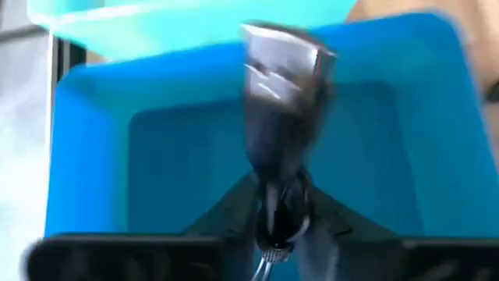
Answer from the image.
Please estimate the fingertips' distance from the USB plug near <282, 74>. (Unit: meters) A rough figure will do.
about 0.06 m
